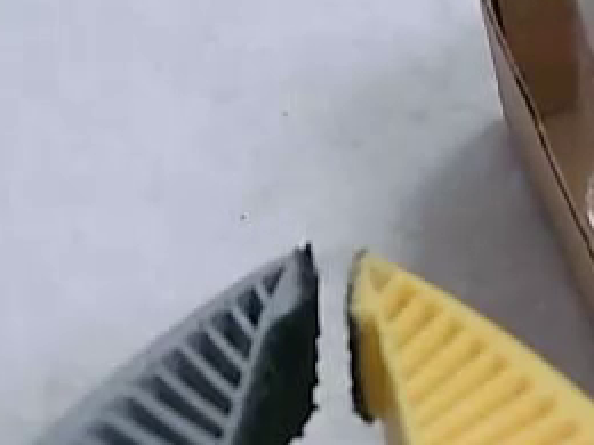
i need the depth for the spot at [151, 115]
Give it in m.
0.311
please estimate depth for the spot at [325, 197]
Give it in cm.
27.6
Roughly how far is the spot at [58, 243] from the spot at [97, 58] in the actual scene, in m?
0.064
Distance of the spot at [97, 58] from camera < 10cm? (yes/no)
No.
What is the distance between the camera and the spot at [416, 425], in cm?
10.9
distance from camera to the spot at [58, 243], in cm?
29.9
